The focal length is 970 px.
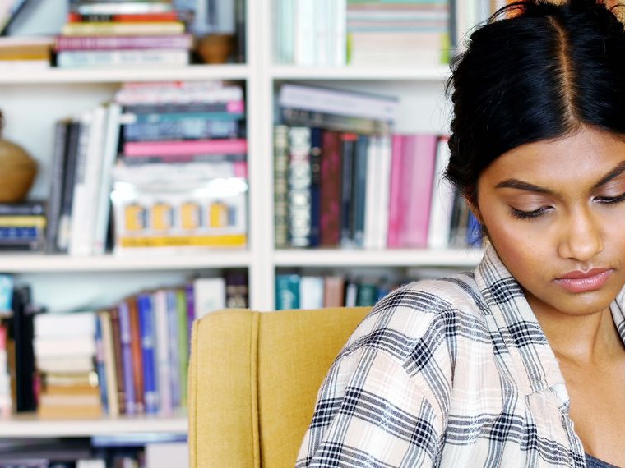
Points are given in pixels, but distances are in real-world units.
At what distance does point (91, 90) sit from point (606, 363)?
1.45 m

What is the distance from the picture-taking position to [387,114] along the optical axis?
6.58 ft

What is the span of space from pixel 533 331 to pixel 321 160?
1074mm

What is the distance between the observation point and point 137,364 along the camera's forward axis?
2.01m

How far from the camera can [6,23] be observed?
200 centimetres

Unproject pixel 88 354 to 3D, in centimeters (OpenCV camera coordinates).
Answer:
(-46, 25, 199)

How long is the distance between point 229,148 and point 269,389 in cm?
96

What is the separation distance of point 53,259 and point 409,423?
4.25 feet

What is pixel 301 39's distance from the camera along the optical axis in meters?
1.95

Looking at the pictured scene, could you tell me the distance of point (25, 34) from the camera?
2140 mm

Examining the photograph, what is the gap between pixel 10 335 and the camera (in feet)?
6.62

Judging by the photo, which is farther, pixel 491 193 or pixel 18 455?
pixel 18 455

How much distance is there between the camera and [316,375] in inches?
42.0

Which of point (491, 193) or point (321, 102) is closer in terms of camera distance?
point (491, 193)

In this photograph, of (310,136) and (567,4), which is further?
(310,136)

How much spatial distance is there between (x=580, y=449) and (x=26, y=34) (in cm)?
166

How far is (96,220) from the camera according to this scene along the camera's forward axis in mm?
1970

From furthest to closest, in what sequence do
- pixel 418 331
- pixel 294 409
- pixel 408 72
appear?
1. pixel 408 72
2. pixel 294 409
3. pixel 418 331

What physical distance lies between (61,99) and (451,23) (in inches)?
34.3

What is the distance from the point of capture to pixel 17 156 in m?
2.01

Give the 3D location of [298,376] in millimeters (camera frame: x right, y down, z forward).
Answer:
(-16, 157, 1064)

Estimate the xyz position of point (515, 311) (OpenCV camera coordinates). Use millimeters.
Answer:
(197, 76, 938)

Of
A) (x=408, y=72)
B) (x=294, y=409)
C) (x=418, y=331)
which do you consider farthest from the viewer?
(x=408, y=72)
